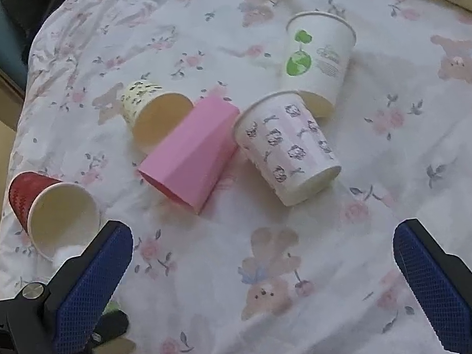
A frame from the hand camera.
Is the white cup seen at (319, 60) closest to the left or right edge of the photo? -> right
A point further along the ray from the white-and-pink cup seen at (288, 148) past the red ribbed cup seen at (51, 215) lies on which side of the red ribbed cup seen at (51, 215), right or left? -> left
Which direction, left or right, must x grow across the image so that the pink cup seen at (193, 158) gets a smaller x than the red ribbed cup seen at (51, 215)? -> left
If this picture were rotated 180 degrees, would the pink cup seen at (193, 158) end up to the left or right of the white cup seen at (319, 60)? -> right
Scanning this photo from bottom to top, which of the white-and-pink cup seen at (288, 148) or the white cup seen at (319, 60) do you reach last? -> the white cup
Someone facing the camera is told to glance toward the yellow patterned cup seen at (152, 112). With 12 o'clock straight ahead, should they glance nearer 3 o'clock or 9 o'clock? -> 3 o'clock
